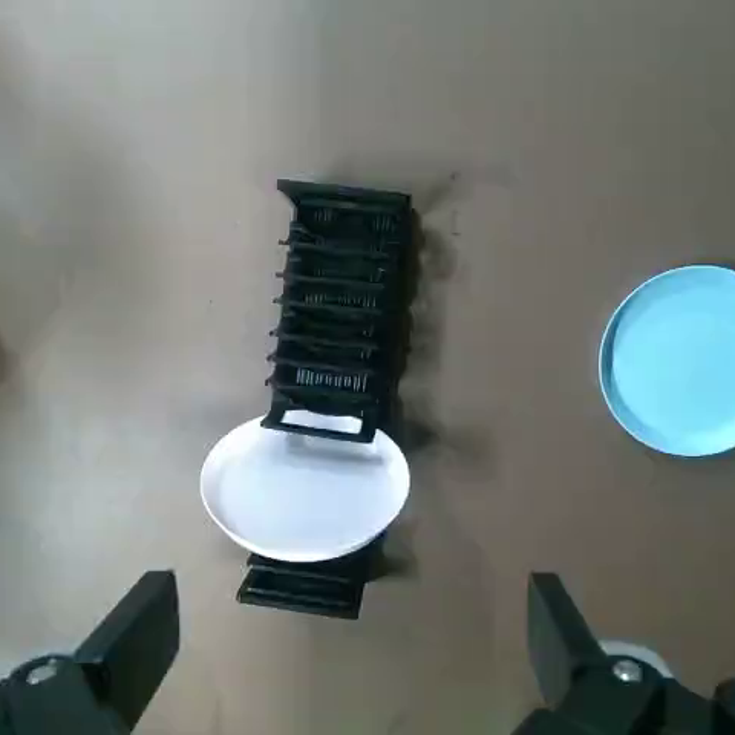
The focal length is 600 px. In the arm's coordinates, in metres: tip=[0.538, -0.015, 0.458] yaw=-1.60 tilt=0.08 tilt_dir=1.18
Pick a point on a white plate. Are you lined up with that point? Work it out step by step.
White plate: pixel (303, 493)
Where the gripper would land: (415, 383)
Offset right in the image ≈ -0.100 m
Offset up in the image ≈ -0.092 m
Image right, in the arm's axes = (cos(yaw), sin(yaw)) = (cos(-1.60), sin(-1.60)) = (-0.029, -1.000)
Image up, in the arm's axes = (-sin(yaw), cos(yaw)) = (1.000, -0.029)
Move = offset right × image right + offset up × image up = -0.100 × (-0.029, -1.000) + (-0.092) × (1.000, -0.029) = (-0.089, 0.103) m
Target = tip + move = (0.538, -0.015) + (-0.089, 0.103) = (0.449, 0.088) m
Distance to move = √((-0.089)² + 0.103²) = 0.136 m
Lined up (within 0.02 m)? 0.136 ≥ 0.02, so no
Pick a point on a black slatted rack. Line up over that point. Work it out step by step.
Black slatted rack: pixel (342, 293)
Where the gripper would land: (415, 383)
Offset right in the image ≈ -0.069 m
Offset up in the image ≈ 0.092 m
Image right, in the arm's axes = (cos(yaw), sin(yaw)) = (cos(-1.60), sin(-1.60)) = (-0.029, -1.000)
Image up, in the arm's axes = (-sin(yaw), cos(yaw)) = (1.000, -0.029)
Move = offset right × image right + offset up × image up = -0.069 × (-0.029, -1.000) + 0.092 × (1.000, -0.029) = (0.094, 0.066) m
Target = tip + move = (0.538, -0.015) + (0.094, 0.066) = (0.632, 0.051) m
Distance to move = √(0.094² + 0.066²) = 0.115 m
Already lined up (within 0.02 m)? 0.115 ≥ 0.02, so no
